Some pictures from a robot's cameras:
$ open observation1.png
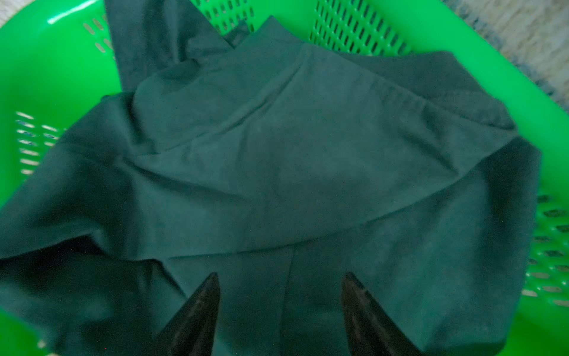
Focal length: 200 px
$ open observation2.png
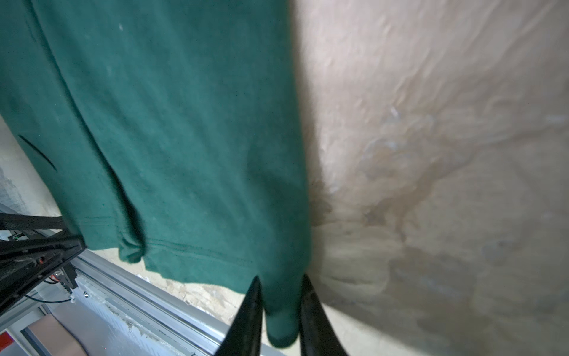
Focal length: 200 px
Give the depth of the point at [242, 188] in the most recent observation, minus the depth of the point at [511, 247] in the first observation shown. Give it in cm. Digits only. -2.7
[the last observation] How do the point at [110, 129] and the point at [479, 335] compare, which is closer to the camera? point at [479, 335]
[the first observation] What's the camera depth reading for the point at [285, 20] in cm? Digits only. 18.7
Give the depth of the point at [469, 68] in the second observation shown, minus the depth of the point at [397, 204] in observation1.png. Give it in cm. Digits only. -7.0
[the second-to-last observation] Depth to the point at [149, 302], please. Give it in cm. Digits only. 12.3
